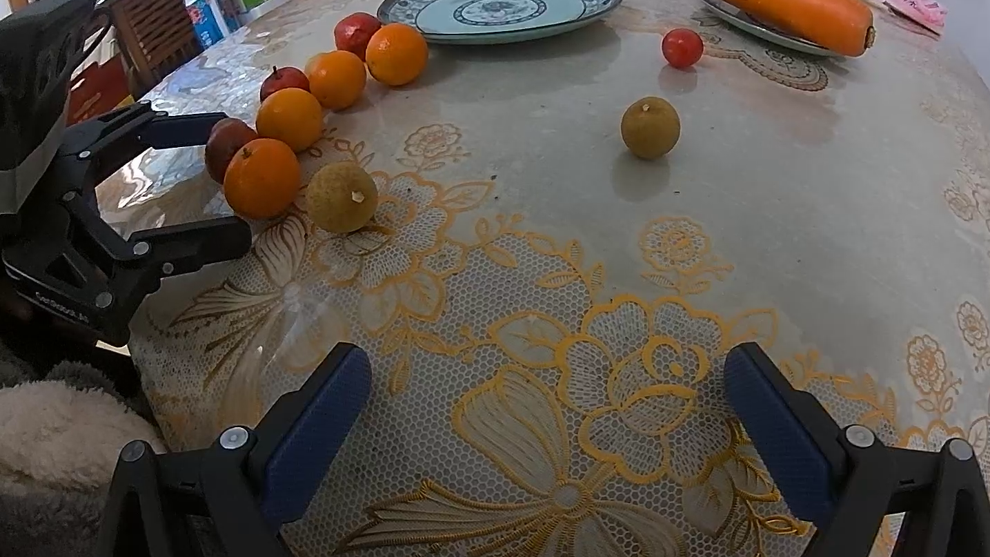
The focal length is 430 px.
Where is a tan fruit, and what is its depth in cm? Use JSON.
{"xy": [648, 123], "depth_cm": 15.9}
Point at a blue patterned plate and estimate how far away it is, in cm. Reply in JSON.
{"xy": [495, 2], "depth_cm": 29.2}
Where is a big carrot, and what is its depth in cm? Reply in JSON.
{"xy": [817, 12], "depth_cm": 20.8}
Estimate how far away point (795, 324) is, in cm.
12.2
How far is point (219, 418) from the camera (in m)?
0.098
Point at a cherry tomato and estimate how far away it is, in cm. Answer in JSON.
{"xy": [683, 46], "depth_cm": 21.5}
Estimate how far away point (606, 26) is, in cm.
26.9
